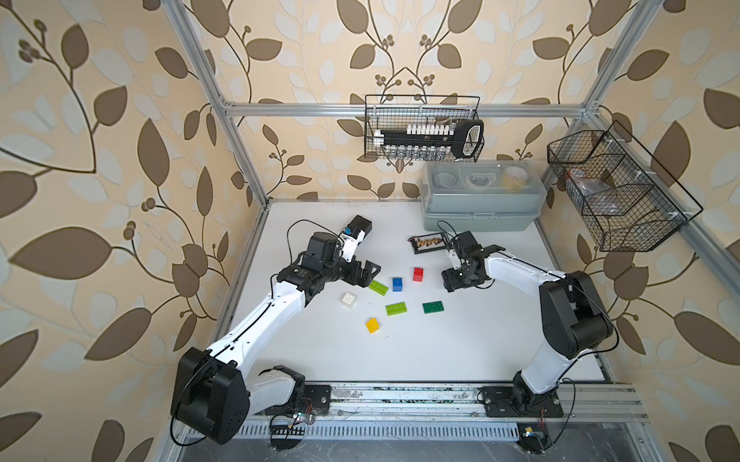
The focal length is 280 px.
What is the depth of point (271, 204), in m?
1.247
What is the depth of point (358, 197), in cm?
124.7
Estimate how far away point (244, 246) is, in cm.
114.3
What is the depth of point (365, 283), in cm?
71.7
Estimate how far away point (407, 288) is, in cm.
97.3
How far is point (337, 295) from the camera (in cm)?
93.2
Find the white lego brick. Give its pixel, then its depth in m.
(348, 300), 0.904 m
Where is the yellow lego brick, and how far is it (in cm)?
(372, 323), 86.8 cm
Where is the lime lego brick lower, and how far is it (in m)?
(396, 308), 0.916 m
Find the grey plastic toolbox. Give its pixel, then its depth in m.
(456, 195), 0.960 m
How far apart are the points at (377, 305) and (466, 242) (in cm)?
35.9
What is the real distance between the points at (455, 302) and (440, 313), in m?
0.062
